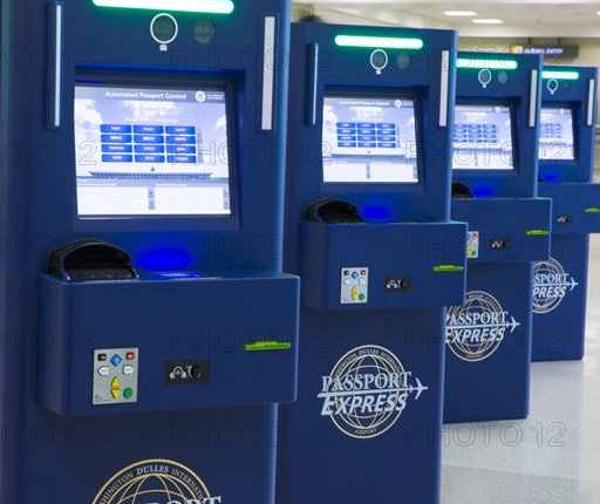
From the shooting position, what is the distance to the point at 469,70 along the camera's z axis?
427cm

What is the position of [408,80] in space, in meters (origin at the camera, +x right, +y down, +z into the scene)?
(0.31, -0.49, 3.15)

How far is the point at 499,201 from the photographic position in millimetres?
4193

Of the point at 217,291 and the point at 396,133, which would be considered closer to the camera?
the point at 217,291

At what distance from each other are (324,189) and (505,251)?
1.32 meters

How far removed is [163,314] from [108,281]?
4.9 inches

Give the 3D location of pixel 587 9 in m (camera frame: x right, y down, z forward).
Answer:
(4.86, -4.09, 18.67)

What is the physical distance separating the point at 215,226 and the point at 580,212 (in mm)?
3577

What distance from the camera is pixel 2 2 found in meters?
2.08

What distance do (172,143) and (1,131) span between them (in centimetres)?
34

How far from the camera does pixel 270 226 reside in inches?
92.2

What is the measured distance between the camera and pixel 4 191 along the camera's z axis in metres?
2.13

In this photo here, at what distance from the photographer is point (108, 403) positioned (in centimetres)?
206

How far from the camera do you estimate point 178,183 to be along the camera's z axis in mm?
2252

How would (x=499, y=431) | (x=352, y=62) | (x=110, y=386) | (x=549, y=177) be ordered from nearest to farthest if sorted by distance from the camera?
(x=110, y=386)
(x=352, y=62)
(x=499, y=431)
(x=549, y=177)

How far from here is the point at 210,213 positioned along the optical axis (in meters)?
2.29

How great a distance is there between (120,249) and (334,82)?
1.16 m

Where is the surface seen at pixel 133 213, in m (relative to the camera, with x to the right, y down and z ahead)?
(-0.34, -0.08, 2.21)

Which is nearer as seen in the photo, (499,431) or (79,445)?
(79,445)

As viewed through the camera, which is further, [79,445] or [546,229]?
[546,229]

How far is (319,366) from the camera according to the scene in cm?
317

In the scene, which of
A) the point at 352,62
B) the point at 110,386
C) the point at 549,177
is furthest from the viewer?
the point at 549,177

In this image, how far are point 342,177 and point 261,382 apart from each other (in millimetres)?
1163
